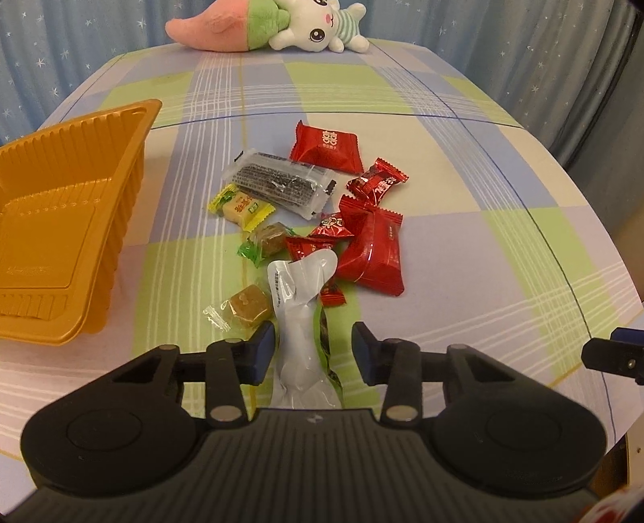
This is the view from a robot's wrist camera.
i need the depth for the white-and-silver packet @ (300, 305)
0.150 m
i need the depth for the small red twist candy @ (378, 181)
0.242 m
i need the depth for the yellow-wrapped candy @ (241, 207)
0.218 m
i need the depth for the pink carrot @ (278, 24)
0.404 m
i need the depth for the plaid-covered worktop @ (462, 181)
0.279 m
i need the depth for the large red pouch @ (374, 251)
0.180 m
